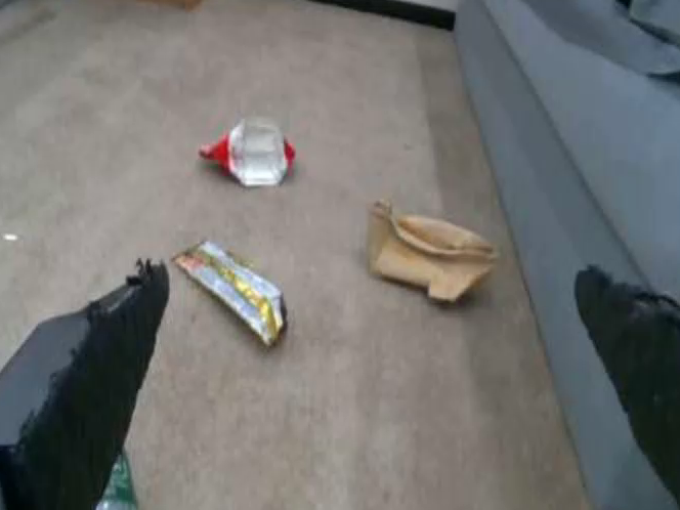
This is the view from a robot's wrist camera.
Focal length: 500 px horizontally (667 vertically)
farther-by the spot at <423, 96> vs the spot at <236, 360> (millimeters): 696
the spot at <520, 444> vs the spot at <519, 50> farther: spot at <519, 50>
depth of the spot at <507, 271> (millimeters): 776
